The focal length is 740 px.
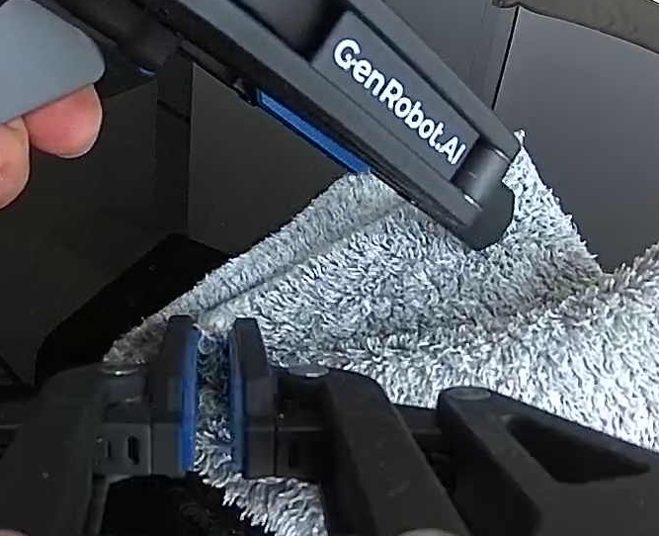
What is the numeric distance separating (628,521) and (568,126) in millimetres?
282

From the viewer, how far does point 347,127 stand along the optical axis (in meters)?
0.11

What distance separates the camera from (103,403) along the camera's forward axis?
0.09 meters

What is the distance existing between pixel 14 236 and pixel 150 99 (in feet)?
0.32

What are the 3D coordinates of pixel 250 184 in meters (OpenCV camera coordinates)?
(-0.028, -0.030, 0.258)

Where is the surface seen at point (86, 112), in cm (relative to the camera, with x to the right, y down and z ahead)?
(-4.8, -3.1, 13.8)

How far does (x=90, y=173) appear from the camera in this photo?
24.9 cm

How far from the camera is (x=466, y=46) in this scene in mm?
367

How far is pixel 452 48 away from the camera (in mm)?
362

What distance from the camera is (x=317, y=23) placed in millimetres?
97

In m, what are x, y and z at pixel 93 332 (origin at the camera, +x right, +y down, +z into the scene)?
(-0.065, 0.019, 0.197)

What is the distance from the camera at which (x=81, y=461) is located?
0.238 ft

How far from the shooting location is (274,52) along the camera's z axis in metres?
0.10

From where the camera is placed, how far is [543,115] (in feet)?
1.06
